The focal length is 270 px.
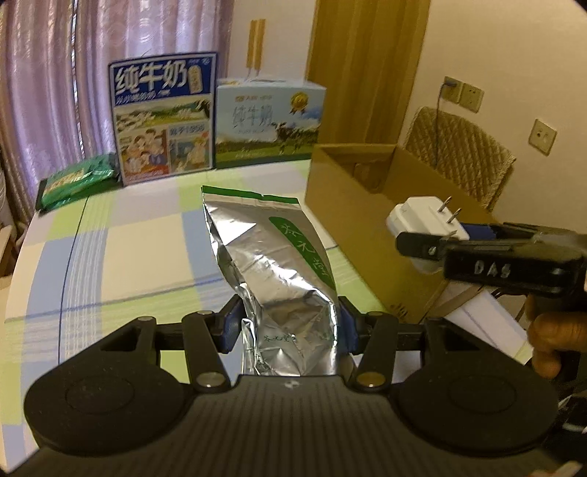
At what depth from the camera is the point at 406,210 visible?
0.207 metres

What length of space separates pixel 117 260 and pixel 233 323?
0.362 metres

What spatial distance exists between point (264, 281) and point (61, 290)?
0.386m

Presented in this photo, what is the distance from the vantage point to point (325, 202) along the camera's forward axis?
47.6 centimetres

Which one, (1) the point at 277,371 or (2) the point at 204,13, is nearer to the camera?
(1) the point at 277,371

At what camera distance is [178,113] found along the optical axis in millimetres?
495

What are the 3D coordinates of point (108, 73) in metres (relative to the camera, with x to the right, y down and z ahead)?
(-0.347, -0.304, 0.364)

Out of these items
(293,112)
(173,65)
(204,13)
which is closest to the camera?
(173,65)

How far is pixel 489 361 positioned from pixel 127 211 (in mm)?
564

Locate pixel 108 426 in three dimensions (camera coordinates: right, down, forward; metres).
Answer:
(-0.038, 0.039, 0.036)

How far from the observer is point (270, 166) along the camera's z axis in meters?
0.671

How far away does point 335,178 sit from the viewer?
0.429 meters

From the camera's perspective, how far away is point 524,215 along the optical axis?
0.661 m

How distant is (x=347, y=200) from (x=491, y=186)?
0.619 m

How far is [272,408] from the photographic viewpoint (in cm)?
5.1

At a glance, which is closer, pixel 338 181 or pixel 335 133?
pixel 338 181

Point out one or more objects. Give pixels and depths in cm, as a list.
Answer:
- green packet (78, 179): 44.8 cm
- checked worktop (147, 249): 40.4 cm
- light blue carton (267, 121): 60.0 cm
- dark blue carton (163, 117): 48.3 cm
- silver foil pouch (282, 271): 13.5 cm
- open cardboard box (352, 190): 39.6 cm

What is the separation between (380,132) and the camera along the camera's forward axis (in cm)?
99.7
